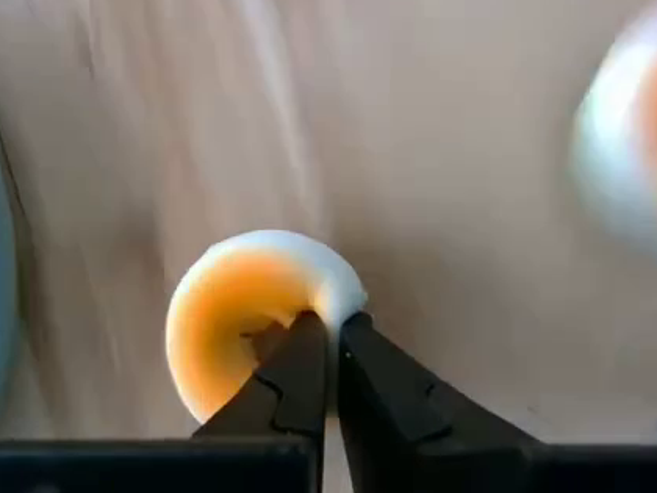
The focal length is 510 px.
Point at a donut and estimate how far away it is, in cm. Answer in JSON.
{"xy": [269, 274], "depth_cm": 10.6}
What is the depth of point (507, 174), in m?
0.125
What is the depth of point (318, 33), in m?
0.131
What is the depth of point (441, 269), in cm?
12.6
